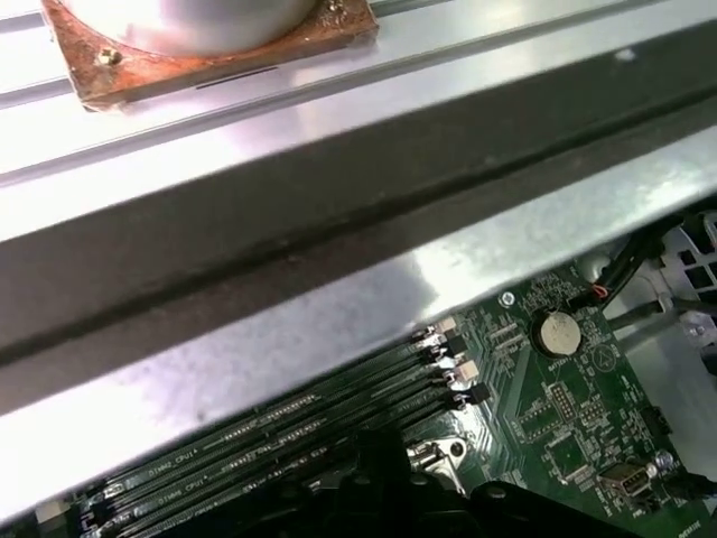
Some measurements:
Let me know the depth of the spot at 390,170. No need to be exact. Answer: 4 cm.
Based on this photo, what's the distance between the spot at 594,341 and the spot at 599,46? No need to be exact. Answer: 20 cm.
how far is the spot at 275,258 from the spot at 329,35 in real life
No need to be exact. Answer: 24 cm.
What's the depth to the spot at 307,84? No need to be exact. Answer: 24 cm.
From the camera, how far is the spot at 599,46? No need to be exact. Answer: 28 cm.
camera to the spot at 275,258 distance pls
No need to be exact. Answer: 4 cm.
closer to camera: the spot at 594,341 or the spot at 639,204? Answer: The spot at 639,204.
